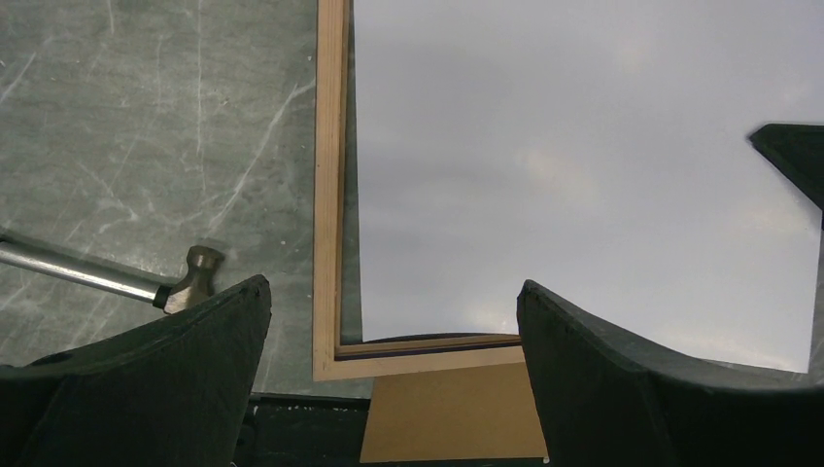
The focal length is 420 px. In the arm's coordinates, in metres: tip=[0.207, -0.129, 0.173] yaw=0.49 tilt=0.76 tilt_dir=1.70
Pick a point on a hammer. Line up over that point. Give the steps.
Hammer: at (176, 297)
Spot straight below the gripper: (334, 224)
Offset right in the image ≈ -0.102 m
Offset up in the image ≈ -0.044 m
Image right, in the arm's axes = (cos(yaw), sin(yaw)) = (cos(0.49), sin(0.49)) = (0.882, 0.471)
Image up, in the arm's axes = (-sin(yaw), cos(yaw)) = (-0.471, 0.882)
Move = offset right × image right + offset up × image up = -0.102 × (0.882, 0.471) + (-0.044) × (-0.471, 0.882) = (-0.069, -0.087) m
New position = tip + move = (0.207, -0.129) + (-0.069, -0.087) = (0.138, -0.216) m
Length of the move = √((-0.069)² + (-0.087)²) = 0.111 m
Lined up to begin with (within 0.02 m)? 0.111 ≥ 0.02, so no
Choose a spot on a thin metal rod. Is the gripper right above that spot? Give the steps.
Thin metal rod: at (26, 257)
Spot straight below the gripper: (334, 224)
Offset right in the image ≈ -0.180 m
Offset up in the image ≈ -0.015 m
Image right, in the arm's axes = (cos(yaw), sin(yaw)) = (cos(0.49), sin(0.49)) = (0.882, 0.471)
Image up, in the arm's axes = (-sin(yaw), cos(yaw)) = (-0.471, 0.882)
Move = offset right × image right + offset up × image up = -0.180 × (0.882, 0.471) + (-0.015) × (-0.471, 0.882) = (-0.152, -0.098) m
New position = tip + move = (0.207, -0.129) + (-0.152, -0.098) = (0.055, -0.227) m
Length of the move = √((-0.152)² + (-0.098)²) = 0.181 m
Lined up (within 0.02 m)? 0.181 ≥ 0.02, so no
